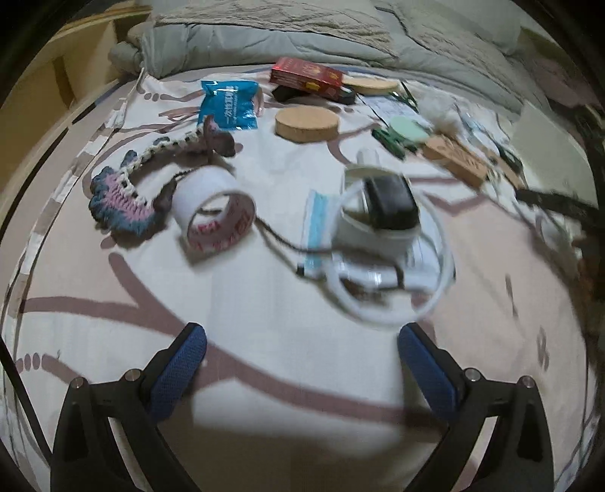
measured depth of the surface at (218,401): 3.5 inches
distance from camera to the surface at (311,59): 17.2 inches
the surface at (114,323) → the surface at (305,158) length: 7.4 inches
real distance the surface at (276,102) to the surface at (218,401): 12.4 inches
